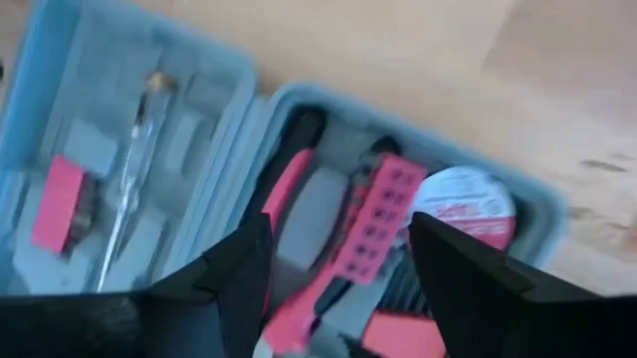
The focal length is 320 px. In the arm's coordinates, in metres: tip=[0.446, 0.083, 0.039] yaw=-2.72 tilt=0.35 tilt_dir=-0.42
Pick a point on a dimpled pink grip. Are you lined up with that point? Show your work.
Dimpled pink grip: at (399, 177)
Where the gripper would land: (361, 221)
Gap right in the picture ≈ 0.014 m
Gap up in the picture ≈ 0.018 m
Picture right, in the arm's axes = (cos(yaw), sin(yaw)) = (cos(-2.72), sin(-2.72)) = (-0.912, -0.409)
Picture up, in the arm's axes = (-sin(yaw), cos(yaw)) = (0.409, -0.912)
Move = gap right × picture right + gap up × picture up = 0.014 × (-0.912, -0.409) + 0.018 × (0.409, -0.912) = (-0.005, -0.022) m
New position = tip + move = (0.446, 0.083) + (-0.005, -0.022) = (0.441, 0.061) m
Distance to move = √((-0.005)² + (-0.022)²) = 0.023 m
Lined up (within 0.02 m)? 0.023 ≥ 0.02, so no
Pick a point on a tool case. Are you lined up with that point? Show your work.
Tool case: at (96, 43)
Where the gripper would land: (361, 221)
Gap right in the picture ≈ -0.142 m
Gap up in the picture ≈ 0.084 m
Picture right, in the arm's axes = (cos(yaw), sin(yaw)) = (cos(-2.72), sin(-2.72)) = (-0.912, -0.409)
Picture up, in the arm's axes = (-sin(yaw), cos(yaw)) = (0.409, -0.912)
Move = gap right × picture right + gap up × picture up = -0.142 × (-0.912, -0.409) + 0.084 × (0.409, -0.912) = (0.164, -0.019) m
New position = tip + move = (0.446, 0.083) + (0.164, -0.019) = (0.610, 0.064) m
Distance to move = √(0.164² + (-0.019)²) = 0.165 m
Lined up (within 0.02 m)? 0.165 ≥ 0.02, so no
